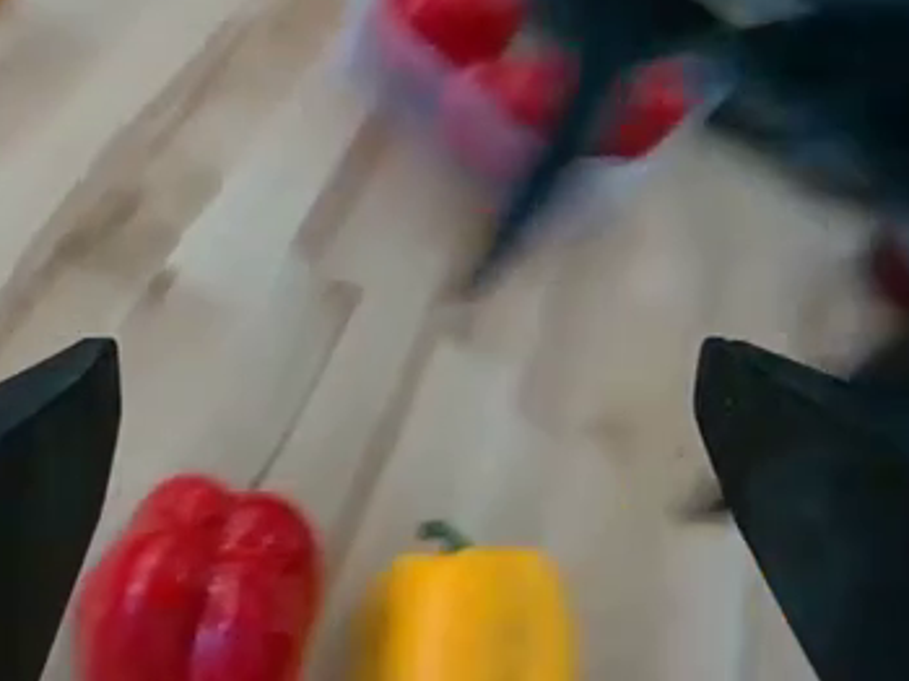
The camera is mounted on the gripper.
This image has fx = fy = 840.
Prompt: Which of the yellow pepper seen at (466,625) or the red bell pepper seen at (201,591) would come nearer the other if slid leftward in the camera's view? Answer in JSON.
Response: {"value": "the yellow pepper"}

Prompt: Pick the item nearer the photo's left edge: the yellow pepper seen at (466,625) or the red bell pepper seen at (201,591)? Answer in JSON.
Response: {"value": "the red bell pepper"}

